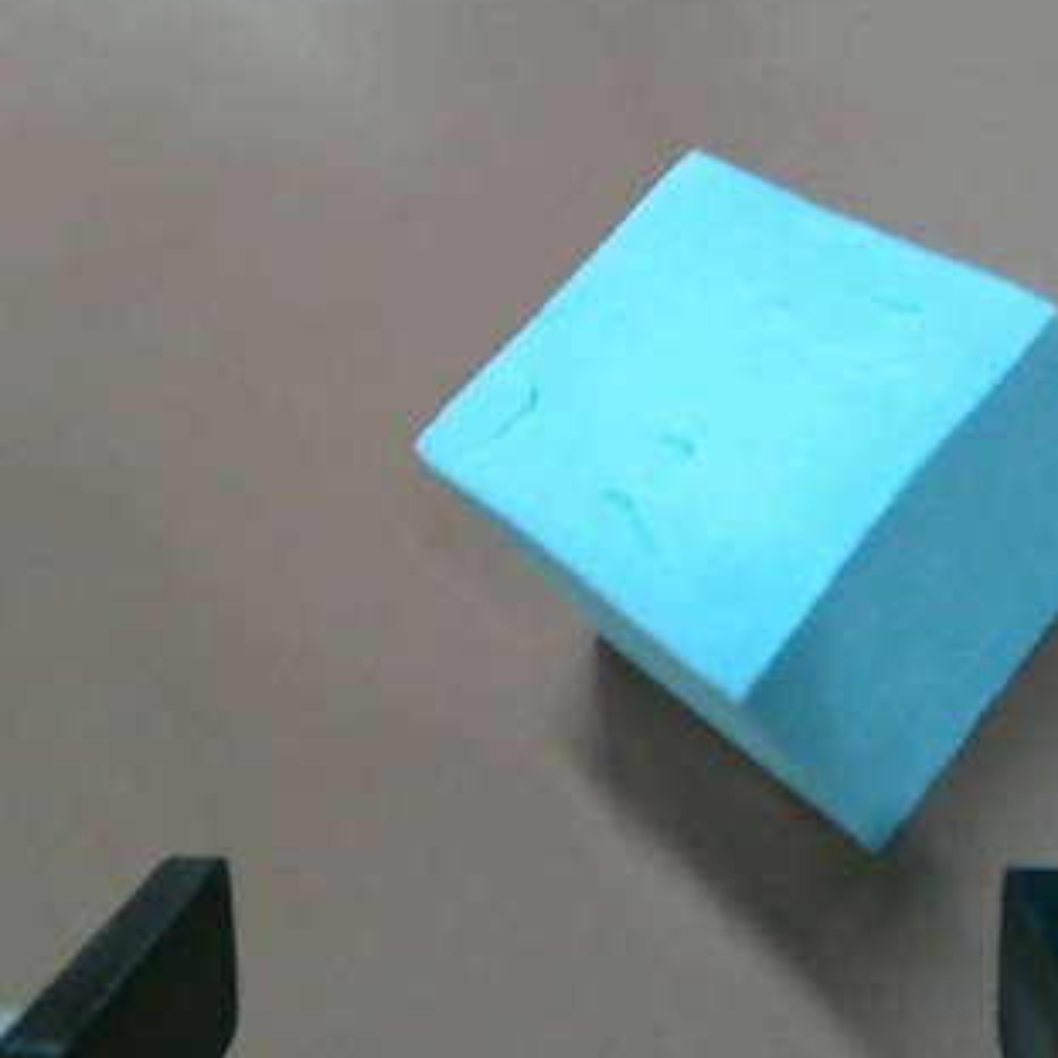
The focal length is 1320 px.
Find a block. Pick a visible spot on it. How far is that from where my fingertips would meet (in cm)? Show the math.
Where the fingertips would meet: at (629, 896), depth: about 16.4 cm
Block: at (787, 443), depth: about 15.3 cm
Forward = object depth - fingertip depth = 15.3 - 16.4 = -1.1 cm
Right of the fingertips: about 1.9 cm
Down from the fingertips: about -5.7 cm
Straight-line distance = sqrt(forward^2 + right^2 + down^2) = sqrt((-1.1)^2 + 1.9^2 + (-5.7)^2) = 6.1 cm
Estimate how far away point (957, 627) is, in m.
0.17
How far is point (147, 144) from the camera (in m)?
0.36
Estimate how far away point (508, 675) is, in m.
0.22
